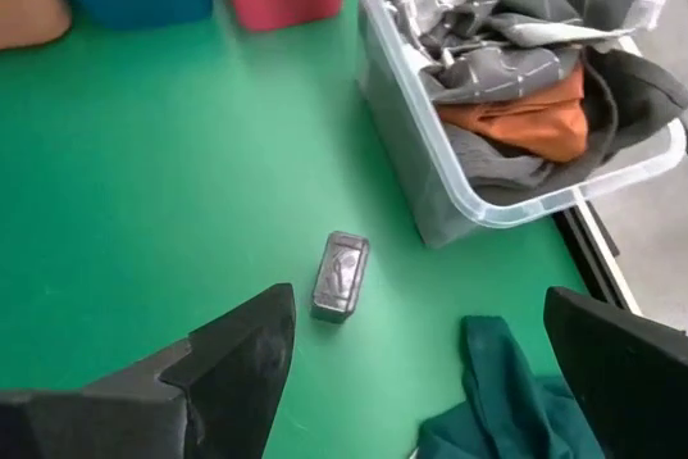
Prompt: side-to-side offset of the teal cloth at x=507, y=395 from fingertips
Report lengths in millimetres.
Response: right 94 mm

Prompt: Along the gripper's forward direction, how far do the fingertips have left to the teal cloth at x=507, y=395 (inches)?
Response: ~7.2 in

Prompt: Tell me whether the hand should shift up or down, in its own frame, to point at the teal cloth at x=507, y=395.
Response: down

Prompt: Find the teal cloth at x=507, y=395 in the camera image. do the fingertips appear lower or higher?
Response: higher

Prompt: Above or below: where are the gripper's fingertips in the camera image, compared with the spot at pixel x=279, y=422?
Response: above

